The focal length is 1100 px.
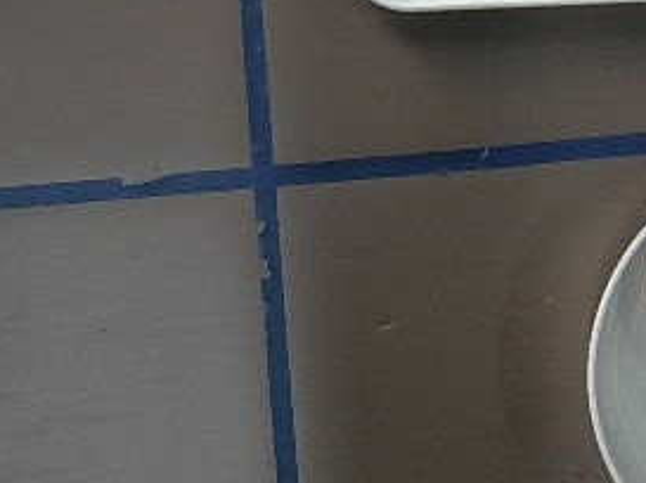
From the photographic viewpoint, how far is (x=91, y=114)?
489 millimetres

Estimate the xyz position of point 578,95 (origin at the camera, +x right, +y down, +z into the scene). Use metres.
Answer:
(0.115, -0.066, 0.499)

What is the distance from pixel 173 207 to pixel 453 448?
0.561 feet

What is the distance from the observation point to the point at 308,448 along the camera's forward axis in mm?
511

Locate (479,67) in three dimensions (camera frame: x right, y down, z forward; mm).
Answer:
(70, -78, 496)

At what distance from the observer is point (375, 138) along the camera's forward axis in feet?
1.631

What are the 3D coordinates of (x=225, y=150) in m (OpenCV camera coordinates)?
(-0.044, -0.041, 0.494)

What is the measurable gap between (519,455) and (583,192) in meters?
0.125

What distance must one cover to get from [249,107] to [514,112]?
12.0cm

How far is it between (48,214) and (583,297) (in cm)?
24.7

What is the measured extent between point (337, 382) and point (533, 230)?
0.114m

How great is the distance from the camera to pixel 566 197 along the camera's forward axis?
50.4 centimetres

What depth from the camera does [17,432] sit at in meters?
0.504

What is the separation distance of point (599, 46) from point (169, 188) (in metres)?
0.204

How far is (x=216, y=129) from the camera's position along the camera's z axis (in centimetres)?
49.3

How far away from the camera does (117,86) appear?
48.9 cm

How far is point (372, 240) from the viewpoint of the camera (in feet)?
1.647

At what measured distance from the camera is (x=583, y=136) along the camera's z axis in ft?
1.646
